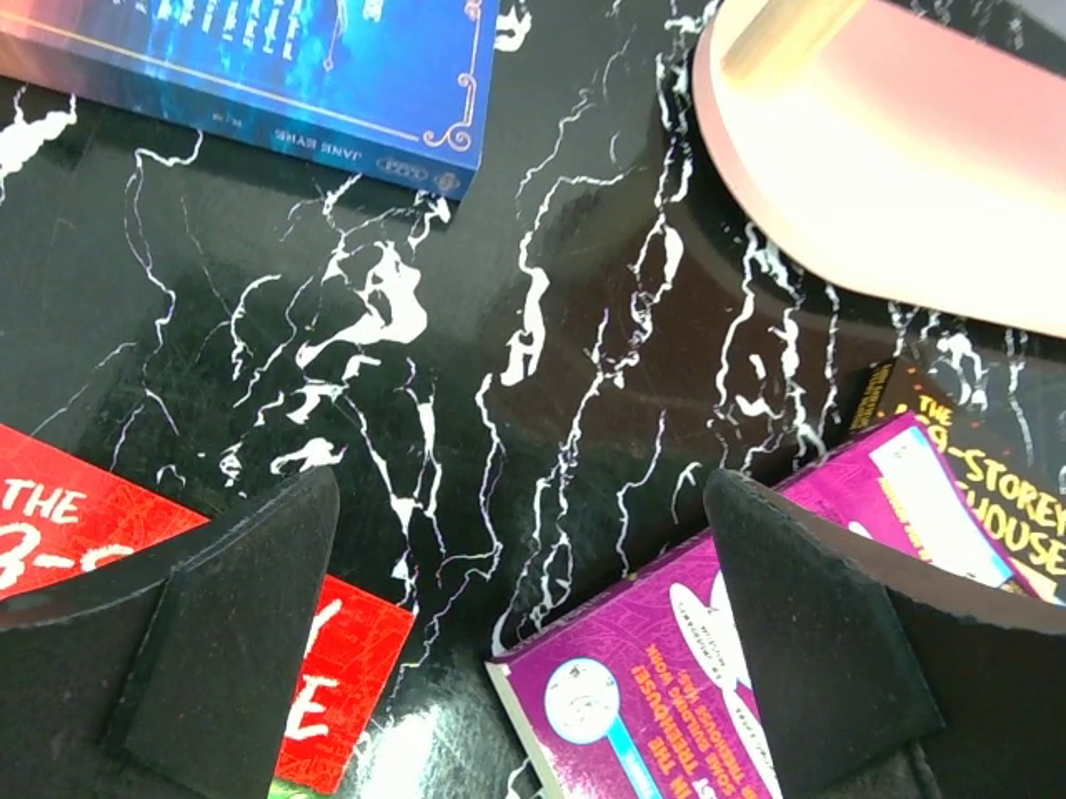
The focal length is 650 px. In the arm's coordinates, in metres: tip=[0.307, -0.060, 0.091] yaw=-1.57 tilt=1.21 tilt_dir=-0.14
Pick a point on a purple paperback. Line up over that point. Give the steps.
Purple paperback: pixel (627, 699)
Going straight down, the gripper lands at: (442, 531)
Offset right in the picture ≈ 0.051 m
Offset up in the picture ≈ -0.052 m
Picture right, in the arm's axes = (cos(yaw), sin(yaw)) = (cos(-1.57), sin(-1.57)) = (0.001, -1.000)
Picture up, in the arm's axes = (-sin(yaw), cos(yaw)) = (1.000, 0.001)
Move = offset right × picture right + offset up × picture up = 0.051 × (0.001, -1.000) + (-0.052) × (1.000, 0.001) = (-0.052, -0.051) m
Goal = tip + move = (0.307, -0.060) + (-0.052, -0.051) = (0.255, -0.111) m
Distance to move = √((-0.052)² + (-0.051)²) = 0.073 m
Lined up before moving (within 0.02 m)? 0.073 ≥ 0.02, so no
